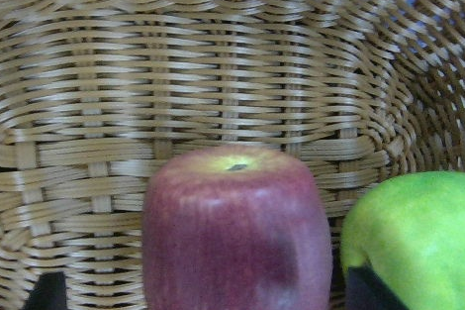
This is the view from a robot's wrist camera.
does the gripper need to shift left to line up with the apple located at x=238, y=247 No.
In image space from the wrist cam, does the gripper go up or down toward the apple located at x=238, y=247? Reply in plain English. Pointing the TCP at the apple located at x=238, y=247 means moving it in the image up.
